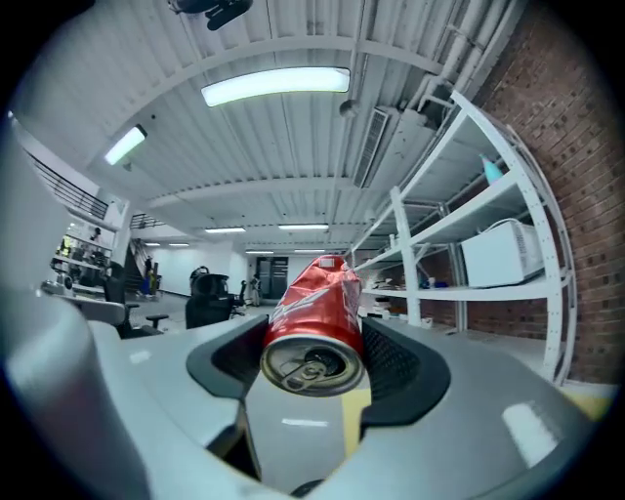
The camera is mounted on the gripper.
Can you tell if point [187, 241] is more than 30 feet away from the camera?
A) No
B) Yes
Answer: A
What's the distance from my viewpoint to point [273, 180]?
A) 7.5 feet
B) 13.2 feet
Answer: A
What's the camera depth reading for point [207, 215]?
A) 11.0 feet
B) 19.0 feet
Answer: A
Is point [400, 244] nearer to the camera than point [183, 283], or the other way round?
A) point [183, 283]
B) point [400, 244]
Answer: B
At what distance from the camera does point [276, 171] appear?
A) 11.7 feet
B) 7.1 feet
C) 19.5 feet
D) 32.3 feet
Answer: B
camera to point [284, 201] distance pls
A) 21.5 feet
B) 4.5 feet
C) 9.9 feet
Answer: C
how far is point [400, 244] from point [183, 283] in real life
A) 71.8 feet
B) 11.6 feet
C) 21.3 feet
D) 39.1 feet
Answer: C
